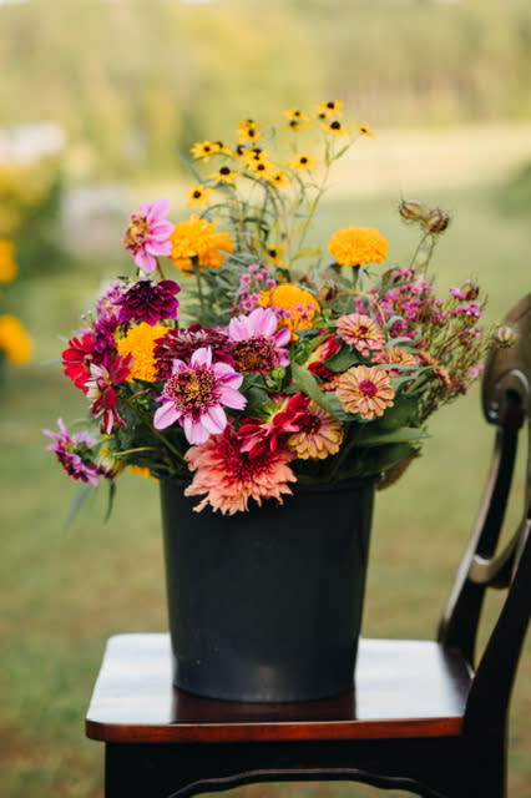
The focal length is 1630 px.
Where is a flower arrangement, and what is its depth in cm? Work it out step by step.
Location: (266, 333)
Opposite edges: (52, 449), (445, 228)
Apparent span = √((445 − 52)² + (449 − 228)²) = 451 px
Real span ≈ 50.7 cm
Distance from the camera = focal length × real span ÷ apparent span = 1630 × 50.7 ÷ 451 = 183.2 cm
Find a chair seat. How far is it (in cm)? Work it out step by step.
Location: (359, 712)
Opposite edges: (90, 705), (468, 690)
Apparent span = √((468 − 90)² + (705 − 690)²) = 378 px
Real span ≈ 43.7 cm
Distance from the camera = focal length × real span ÷ apparent span = 1630 × 43.7 ÷ 378 = 188.4 cm
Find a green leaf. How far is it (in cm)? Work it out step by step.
Location: (388, 435)
Opposite edges: (357, 437), (426, 433)
Apparent span = √((426 − 357)² + (437 − 433)²) = 69 px
Real span ≈ 7.7 cm
Distance from the camera = focal length × real span ÷ apparent span = 1630 × 7.7 ÷ 69 = 181.9 cm
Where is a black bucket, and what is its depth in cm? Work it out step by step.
Location: (268, 592)
Opposite edges: (198, 692), (350, 480)
Apparent span = √((350 − 198)² + (692 − 480)²) = 261 px
Real span ≈ 29.6 cm
Distance from the camera = focal length × real span ÷ apparent span = 1630 × 29.6 ÷ 261 = 184.9 cm
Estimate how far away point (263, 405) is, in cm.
178.5
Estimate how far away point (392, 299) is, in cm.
189.8
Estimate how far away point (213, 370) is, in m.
1.727
